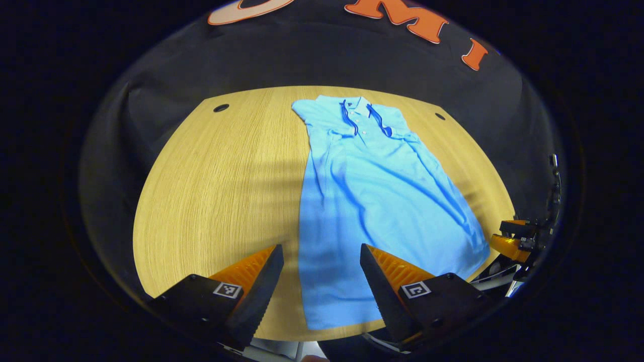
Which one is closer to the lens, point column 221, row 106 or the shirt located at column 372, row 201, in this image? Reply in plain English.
Pretty sure it's the shirt located at column 372, row 201.
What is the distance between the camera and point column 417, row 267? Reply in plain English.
It's roughly 9 centimeters from the lens.
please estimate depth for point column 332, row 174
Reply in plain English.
I'd say 26 centimeters.
